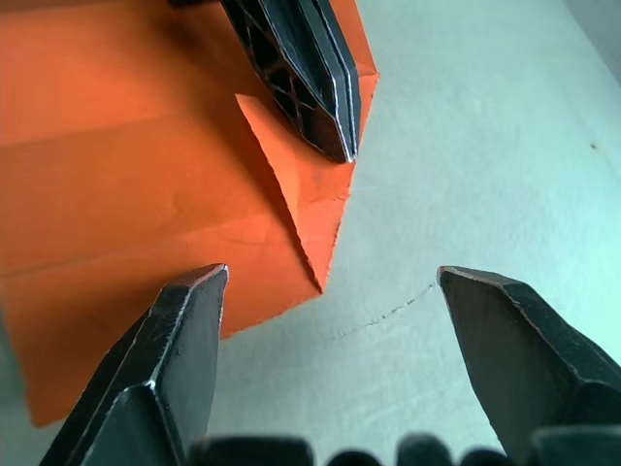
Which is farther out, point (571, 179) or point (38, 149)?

point (571, 179)

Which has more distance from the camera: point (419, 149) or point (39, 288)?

point (419, 149)

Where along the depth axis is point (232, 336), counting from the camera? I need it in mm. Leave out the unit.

110

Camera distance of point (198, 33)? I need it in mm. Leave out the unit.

139

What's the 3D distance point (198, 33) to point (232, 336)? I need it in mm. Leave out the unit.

109

